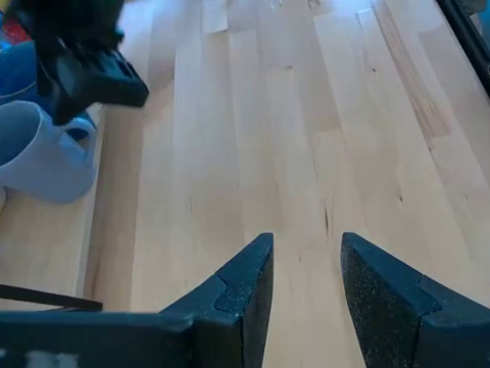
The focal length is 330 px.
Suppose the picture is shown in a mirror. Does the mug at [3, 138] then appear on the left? No
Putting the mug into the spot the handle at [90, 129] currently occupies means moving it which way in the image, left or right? Right
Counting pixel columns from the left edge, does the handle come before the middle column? Yes
